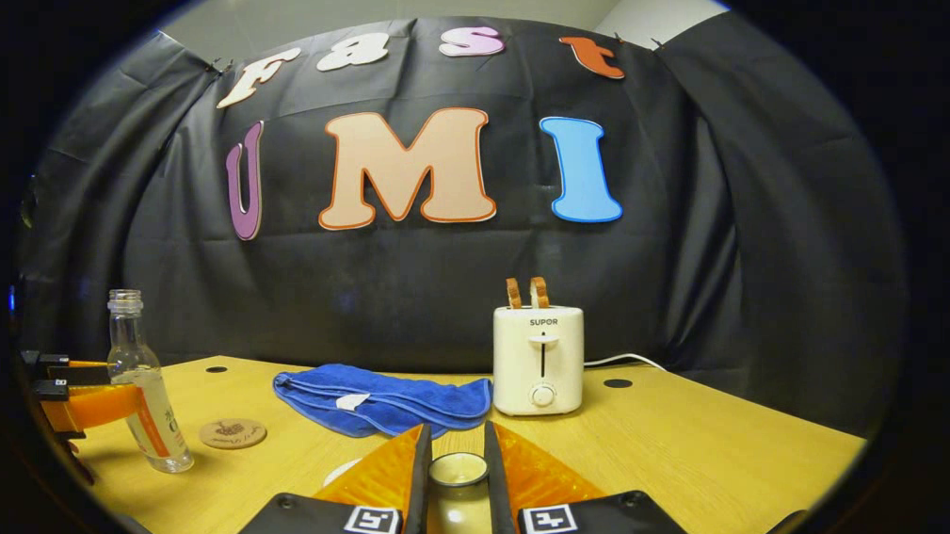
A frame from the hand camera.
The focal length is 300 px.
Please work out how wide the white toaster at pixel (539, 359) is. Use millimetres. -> 130 mm
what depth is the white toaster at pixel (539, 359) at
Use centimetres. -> 39.8 cm
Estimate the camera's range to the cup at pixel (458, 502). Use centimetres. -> 8.8 cm
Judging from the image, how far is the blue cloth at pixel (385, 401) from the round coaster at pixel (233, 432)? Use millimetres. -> 219 mm
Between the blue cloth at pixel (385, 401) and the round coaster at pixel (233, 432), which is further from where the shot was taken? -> the blue cloth
